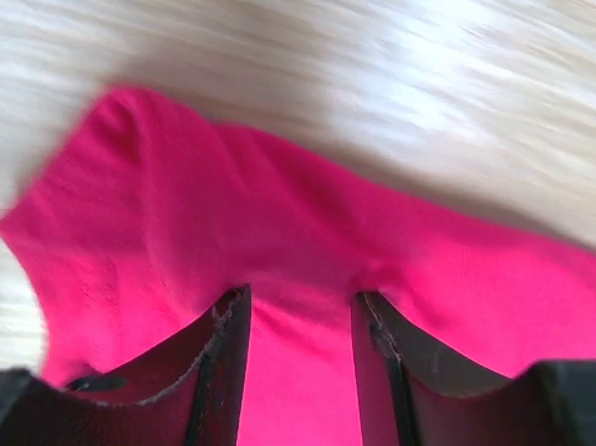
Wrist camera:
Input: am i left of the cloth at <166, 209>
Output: no
